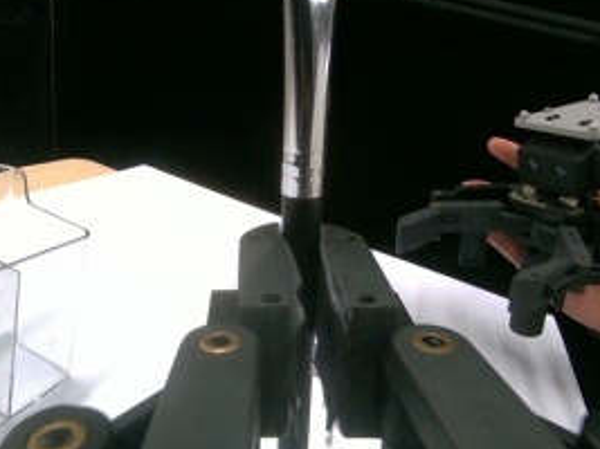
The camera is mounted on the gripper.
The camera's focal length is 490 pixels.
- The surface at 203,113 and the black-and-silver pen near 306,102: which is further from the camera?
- the surface at 203,113
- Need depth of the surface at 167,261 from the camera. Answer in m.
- about 0.394 metres
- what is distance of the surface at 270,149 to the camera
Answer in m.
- about 1.196 metres
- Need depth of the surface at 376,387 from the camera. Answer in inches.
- about 3.1 inches
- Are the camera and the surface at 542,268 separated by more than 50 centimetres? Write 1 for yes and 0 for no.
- 0
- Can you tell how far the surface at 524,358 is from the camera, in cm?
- about 42.3 centimetres
